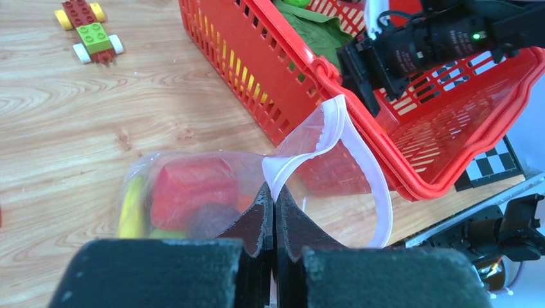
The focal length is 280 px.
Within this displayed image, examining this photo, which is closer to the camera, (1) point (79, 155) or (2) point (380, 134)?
(2) point (380, 134)

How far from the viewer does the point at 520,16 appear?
22.9 cm

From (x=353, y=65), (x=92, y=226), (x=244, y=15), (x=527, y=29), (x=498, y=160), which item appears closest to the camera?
(x=527, y=29)

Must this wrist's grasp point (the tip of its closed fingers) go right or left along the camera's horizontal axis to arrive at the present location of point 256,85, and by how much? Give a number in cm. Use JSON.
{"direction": "left", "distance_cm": 2.7}

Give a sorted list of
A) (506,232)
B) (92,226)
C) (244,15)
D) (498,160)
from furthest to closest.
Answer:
(498,160) → (506,232) → (92,226) → (244,15)

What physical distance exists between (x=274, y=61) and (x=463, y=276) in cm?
29.2

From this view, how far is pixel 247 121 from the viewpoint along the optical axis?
467mm

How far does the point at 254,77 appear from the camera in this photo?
14.63 inches

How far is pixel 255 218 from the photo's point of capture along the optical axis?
95 mm

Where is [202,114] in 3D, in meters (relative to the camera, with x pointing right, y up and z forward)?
(-0.121, 0.068, 0.449)

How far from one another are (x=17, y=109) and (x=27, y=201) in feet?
0.425

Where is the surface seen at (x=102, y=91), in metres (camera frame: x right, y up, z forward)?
(-0.263, 0.098, 0.413)

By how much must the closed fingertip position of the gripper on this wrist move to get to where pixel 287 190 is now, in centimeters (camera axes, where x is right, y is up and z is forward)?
(0.6, 0.1, -1.8)

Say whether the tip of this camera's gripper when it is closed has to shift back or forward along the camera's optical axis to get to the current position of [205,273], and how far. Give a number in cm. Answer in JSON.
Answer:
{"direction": "back", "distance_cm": 11.8}

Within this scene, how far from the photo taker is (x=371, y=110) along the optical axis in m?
0.355

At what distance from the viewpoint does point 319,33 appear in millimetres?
508

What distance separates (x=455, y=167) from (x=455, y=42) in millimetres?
131

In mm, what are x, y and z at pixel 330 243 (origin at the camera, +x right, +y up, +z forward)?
(14, -23, 74)

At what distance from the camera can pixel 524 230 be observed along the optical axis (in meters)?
0.407

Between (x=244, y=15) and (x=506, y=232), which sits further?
(x=506, y=232)

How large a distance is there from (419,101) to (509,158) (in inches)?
10.35

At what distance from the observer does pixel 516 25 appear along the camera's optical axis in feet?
0.768

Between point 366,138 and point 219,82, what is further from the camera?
point 219,82

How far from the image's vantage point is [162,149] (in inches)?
16.30

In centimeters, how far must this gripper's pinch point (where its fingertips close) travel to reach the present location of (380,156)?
13.1

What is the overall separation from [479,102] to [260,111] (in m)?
0.298

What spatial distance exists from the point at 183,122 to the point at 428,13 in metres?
0.354
